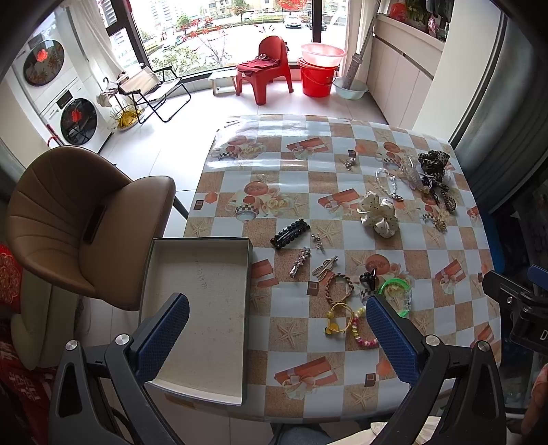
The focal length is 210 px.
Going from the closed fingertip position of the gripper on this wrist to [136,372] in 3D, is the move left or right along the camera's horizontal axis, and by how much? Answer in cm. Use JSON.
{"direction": "left", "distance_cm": 5.4}

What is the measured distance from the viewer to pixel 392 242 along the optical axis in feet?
1.278

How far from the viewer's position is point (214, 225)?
1.404ft

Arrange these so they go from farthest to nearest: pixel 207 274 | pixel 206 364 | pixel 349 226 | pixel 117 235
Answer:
pixel 117 235 > pixel 349 226 > pixel 207 274 > pixel 206 364

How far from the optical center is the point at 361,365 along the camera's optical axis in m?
0.296

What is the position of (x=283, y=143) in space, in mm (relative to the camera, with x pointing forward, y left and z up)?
(512, -18, 233)

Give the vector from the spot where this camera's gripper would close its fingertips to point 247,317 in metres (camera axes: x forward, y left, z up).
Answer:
(0.195, 0.047, -0.102)

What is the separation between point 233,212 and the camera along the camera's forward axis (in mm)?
439

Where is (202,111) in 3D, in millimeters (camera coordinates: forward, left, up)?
(1565, 660, 1089)

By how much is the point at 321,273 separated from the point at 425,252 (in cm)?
24.4

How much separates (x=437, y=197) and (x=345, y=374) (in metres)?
0.465

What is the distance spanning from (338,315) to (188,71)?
8.137ft

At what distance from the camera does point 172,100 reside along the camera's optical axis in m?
1.745

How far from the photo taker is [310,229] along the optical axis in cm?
41.3

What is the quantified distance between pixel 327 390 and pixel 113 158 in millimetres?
2229

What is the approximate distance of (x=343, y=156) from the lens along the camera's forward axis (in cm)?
48.8

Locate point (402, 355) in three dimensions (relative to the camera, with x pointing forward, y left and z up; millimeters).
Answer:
(66, -52, -51)

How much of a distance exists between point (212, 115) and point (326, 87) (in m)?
1.002

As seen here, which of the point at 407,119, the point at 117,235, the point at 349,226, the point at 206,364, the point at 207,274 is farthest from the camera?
the point at 407,119

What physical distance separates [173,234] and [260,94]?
1.270 m

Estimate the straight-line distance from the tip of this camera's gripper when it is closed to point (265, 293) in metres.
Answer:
0.246

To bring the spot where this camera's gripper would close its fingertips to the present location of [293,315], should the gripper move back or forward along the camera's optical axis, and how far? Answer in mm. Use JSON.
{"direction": "forward", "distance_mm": 216}

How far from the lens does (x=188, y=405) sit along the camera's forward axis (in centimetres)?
27.4

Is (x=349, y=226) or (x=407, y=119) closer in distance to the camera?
(x=349, y=226)

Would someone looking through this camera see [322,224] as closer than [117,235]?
Yes

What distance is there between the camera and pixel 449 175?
0.442 m

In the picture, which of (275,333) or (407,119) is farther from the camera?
(407,119)
